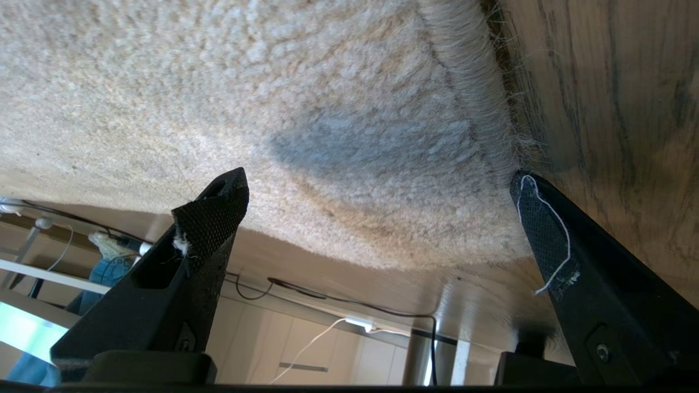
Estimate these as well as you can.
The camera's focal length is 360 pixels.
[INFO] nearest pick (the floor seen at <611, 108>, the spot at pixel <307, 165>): The floor seen at <611, 108>
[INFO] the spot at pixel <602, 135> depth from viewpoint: 115mm
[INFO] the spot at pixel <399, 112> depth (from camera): 119mm
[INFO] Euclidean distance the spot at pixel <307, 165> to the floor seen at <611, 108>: 128mm
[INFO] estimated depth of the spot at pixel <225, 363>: 2189mm
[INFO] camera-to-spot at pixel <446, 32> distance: 92mm
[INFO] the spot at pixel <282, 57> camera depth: 115mm
